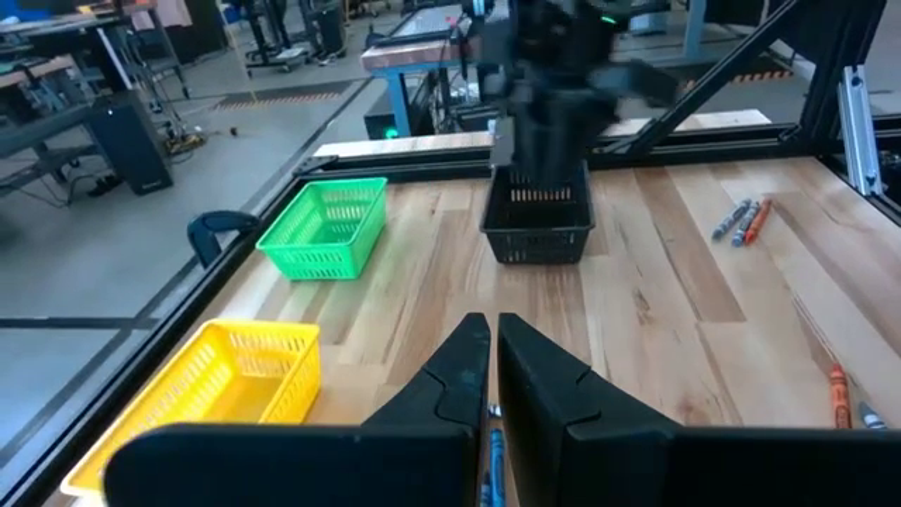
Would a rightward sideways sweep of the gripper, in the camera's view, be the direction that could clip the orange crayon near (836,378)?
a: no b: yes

b: yes

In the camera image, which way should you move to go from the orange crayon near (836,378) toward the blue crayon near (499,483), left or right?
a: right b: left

b: left

